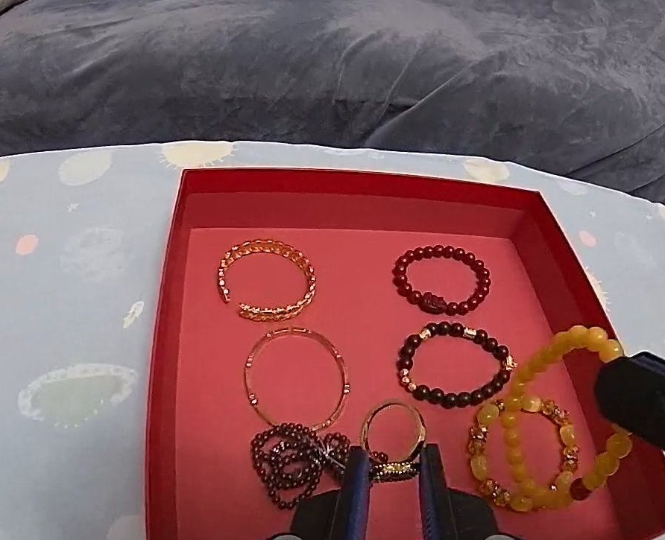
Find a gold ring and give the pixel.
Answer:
[394, 433]

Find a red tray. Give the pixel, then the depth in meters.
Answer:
[165, 333], 0.205 meters

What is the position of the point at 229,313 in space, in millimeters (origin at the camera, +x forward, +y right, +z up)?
(258, -59, -23)

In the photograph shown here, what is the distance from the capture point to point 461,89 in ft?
2.508

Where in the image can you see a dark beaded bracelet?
(455, 363)

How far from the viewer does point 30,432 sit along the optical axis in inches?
7.58

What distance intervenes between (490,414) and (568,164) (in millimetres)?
826

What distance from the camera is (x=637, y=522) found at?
0.589ft

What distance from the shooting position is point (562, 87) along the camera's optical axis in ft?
2.609

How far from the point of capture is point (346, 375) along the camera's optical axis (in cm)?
24.0

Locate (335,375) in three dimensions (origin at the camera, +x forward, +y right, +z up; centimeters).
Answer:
(24.1, 0.1, -5.6)

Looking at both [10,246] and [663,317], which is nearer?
[10,246]

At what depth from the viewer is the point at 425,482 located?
0.316ft

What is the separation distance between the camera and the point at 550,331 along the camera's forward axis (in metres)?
0.282

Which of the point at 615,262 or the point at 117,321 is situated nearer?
the point at 117,321

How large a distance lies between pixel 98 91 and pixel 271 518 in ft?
2.389

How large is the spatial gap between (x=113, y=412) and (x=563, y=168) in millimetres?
950

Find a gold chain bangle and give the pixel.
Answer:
(265, 281)

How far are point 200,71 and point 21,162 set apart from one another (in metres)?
0.414

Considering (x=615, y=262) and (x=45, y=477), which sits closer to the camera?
(x=45, y=477)

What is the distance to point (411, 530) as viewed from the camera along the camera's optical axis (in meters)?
0.188
